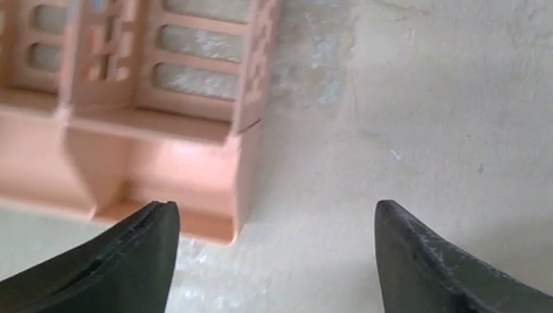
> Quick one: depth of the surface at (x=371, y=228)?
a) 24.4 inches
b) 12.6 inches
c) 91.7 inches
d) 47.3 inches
b) 12.6 inches
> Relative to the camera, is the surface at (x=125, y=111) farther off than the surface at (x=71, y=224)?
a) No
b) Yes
a) No
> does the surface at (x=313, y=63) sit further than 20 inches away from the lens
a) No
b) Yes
a) No
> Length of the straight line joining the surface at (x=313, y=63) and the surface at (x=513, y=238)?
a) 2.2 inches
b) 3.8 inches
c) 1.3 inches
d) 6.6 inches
d) 6.6 inches
